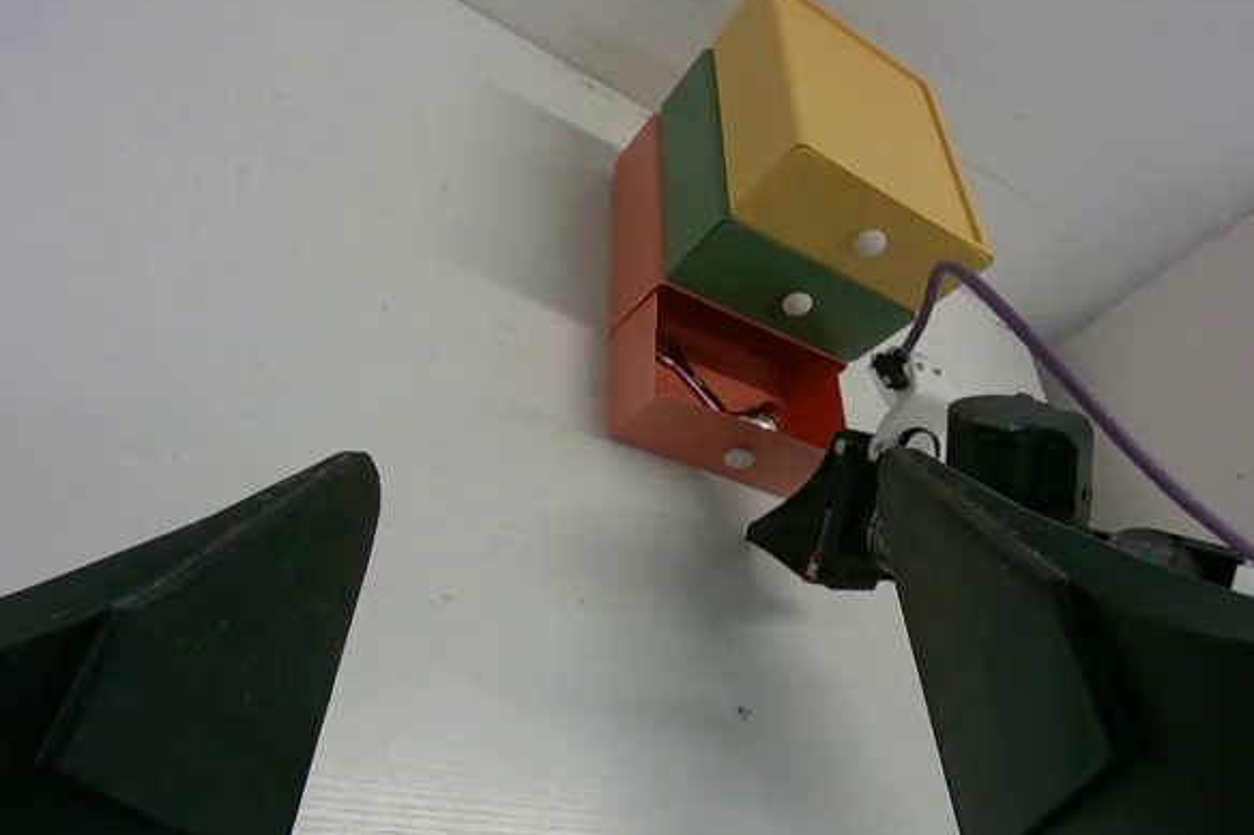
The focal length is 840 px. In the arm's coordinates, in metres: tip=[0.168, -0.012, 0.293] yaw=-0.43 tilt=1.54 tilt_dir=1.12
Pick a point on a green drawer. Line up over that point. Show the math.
Green drawer: at (718, 224)
Where the gripper would land: (247, 780)
Offset right in the image ~ 0.176 m
Offset up in the image ~ 0.335 m
Image right, in the arm's axes = (cos(yaw), sin(yaw)) = (cos(-0.43), sin(-0.43)) = (0.909, -0.417)
Image up, in the arm's axes = (-sin(yaw), cos(yaw)) = (0.417, 0.909)
Move = offset right * image right + offset up * image up = 0.176 * (0.909, -0.417) + 0.335 * (0.417, 0.909) = (0.300, 0.231) m
Goal = tip + move = (0.168, -0.012) + (0.300, 0.231) = (0.468, 0.219) m
Distance to move = sqrt(0.300**2 + 0.231**2) = 0.379 m
Already lined up (within 0.02 m)? 0.379 >= 0.02, so no
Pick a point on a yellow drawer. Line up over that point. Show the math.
Yellow drawer: at (847, 138)
Where the gripper would land: (247, 780)
Offset right in the image ~ 0.223 m
Offset up in the image ~ 0.371 m
Image right, in the arm's axes = (cos(yaw), sin(yaw)) = (cos(-0.43), sin(-0.43)) = (0.909, -0.417)
Image up, in the arm's axes = (-sin(yaw), cos(yaw)) = (0.417, 0.909)
Move = offset right * image right + offset up * image up = 0.223 * (0.909, -0.417) + 0.371 * (0.417, 0.909) = (0.357, 0.244) m
Goal = tip + move = (0.168, -0.012) + (0.357, 0.244) = (0.525, 0.232) m
Distance to move = sqrt(0.357**2 + 0.244**2) = 0.432 m
Already lined up (within 0.02 m)? 0.432 >= 0.02, so no
